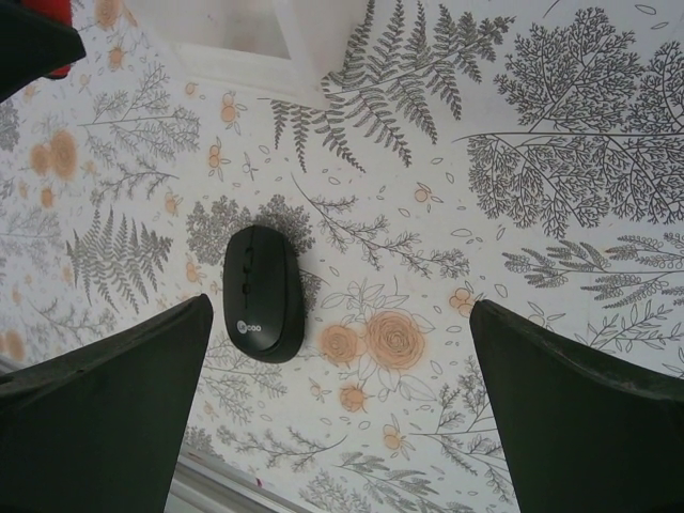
- the black mouse at pixel (262, 285) grip opening: 6 cm
- the black mouse at pixel (262, 285) end-to-end length: 9 cm
- the black mouse at pixel (262, 285) depth from viewpoint: 28 cm
